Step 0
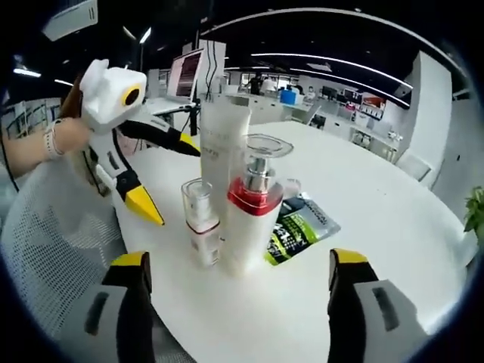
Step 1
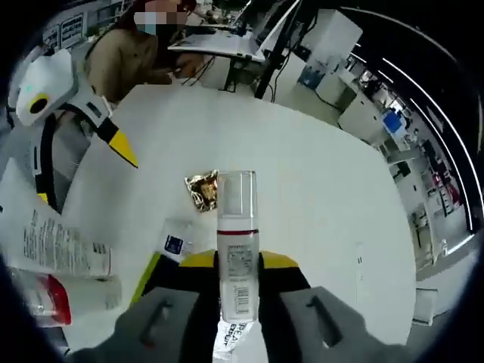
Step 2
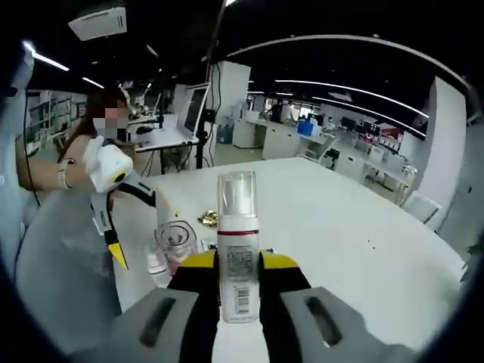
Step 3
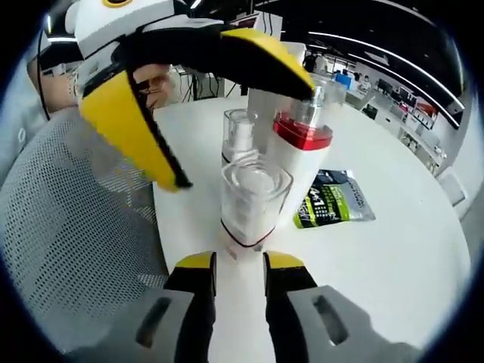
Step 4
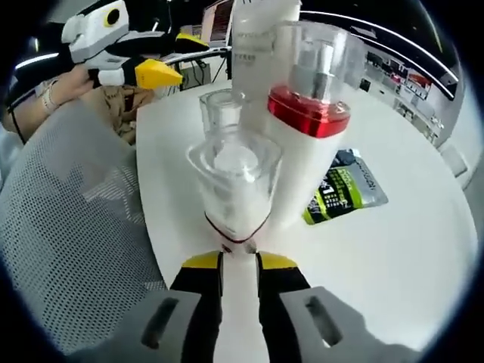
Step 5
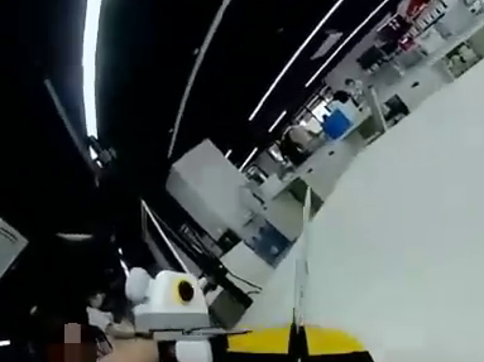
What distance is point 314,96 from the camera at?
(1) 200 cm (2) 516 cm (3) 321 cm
2

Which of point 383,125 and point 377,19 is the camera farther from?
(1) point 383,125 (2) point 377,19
2

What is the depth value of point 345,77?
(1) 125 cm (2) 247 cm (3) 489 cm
3

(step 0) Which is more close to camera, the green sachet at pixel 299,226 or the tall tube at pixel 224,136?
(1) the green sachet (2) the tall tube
2

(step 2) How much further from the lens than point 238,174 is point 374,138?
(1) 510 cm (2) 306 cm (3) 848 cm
2

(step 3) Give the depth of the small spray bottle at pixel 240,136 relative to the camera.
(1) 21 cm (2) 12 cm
2

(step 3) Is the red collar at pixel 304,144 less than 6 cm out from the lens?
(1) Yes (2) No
2

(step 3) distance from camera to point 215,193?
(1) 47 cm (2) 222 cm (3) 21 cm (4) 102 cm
3

